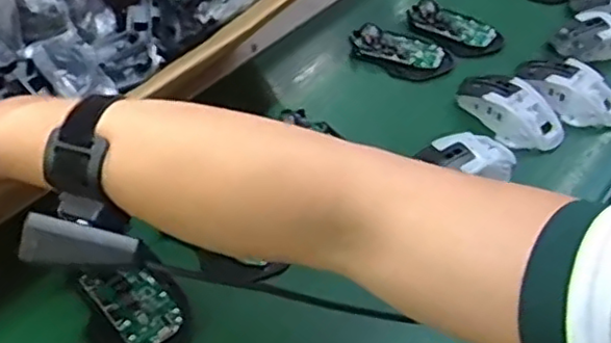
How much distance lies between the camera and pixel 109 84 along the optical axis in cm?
58.1

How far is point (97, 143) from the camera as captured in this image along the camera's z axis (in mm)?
385

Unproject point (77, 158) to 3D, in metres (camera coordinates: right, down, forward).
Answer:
(-0.127, -0.007, 0.382)

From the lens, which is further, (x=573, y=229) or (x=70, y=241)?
(x=70, y=241)

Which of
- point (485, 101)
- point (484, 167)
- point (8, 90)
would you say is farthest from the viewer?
point (485, 101)

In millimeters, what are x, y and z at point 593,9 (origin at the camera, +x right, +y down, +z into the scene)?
(327, -183, 764)

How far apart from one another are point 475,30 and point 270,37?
0.255 metres

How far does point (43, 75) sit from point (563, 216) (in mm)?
417

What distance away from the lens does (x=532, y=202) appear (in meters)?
0.331

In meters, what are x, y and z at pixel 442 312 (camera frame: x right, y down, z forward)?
(0.067, 0.069, 0.331)

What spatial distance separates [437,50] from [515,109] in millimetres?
136

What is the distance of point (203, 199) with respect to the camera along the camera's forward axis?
37.4 cm

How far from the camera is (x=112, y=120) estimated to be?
0.388 meters

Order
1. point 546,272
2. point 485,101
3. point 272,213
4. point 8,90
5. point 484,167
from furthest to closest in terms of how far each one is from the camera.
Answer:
point 485,101 → point 484,167 → point 8,90 → point 272,213 → point 546,272

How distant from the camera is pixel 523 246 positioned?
0.314 meters

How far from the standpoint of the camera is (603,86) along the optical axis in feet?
2.234

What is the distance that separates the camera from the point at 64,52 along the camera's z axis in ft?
1.841

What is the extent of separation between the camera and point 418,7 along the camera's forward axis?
78.8 cm

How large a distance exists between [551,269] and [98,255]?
251mm

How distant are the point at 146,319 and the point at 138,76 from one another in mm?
219

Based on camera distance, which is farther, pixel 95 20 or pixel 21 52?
pixel 95 20

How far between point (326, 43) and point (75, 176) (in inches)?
22.11

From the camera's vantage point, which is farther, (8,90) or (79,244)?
(8,90)
